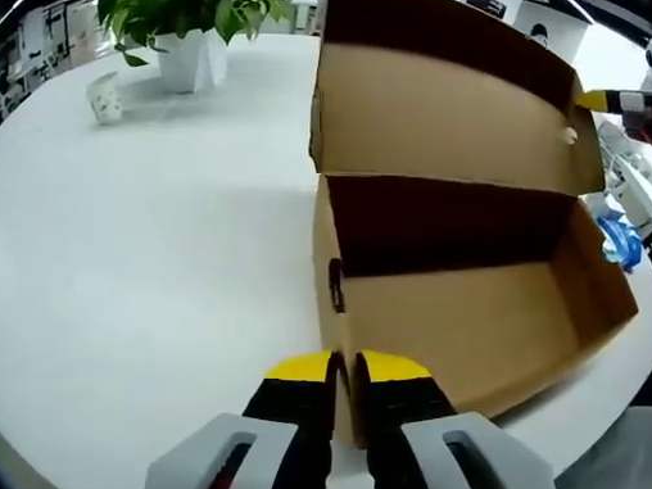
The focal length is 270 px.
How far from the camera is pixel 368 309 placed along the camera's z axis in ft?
0.638

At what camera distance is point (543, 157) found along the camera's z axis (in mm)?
208

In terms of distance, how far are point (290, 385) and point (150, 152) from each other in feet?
1.156

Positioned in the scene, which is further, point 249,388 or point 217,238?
point 217,238

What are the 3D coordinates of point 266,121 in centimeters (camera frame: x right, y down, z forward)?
(-8.9, -17.6, 35.7)

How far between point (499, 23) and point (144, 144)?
45.0 cm

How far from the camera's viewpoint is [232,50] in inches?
23.13

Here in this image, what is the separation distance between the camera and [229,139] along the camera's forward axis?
32.2 centimetres

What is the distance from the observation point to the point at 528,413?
0.157m

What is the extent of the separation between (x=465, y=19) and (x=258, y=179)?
26.4cm

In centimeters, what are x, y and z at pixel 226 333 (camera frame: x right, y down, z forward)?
(-7.5, 6.6, 18.6)

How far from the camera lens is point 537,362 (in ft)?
0.556

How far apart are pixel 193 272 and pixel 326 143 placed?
15.0cm

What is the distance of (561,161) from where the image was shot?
0.213 m

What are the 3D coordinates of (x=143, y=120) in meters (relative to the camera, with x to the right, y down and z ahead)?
(-0.312, -0.200, 0.342)

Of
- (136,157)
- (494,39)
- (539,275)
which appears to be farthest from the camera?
(136,157)

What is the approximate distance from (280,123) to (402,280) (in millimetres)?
279

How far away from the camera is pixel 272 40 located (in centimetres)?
67.9

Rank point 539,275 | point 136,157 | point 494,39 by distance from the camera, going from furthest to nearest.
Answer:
point 136,157
point 539,275
point 494,39

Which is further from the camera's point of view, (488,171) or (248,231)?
(248,231)

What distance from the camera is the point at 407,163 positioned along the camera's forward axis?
18.9 centimetres

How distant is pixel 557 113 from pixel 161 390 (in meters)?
0.481

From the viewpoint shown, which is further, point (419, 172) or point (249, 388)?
point (419, 172)
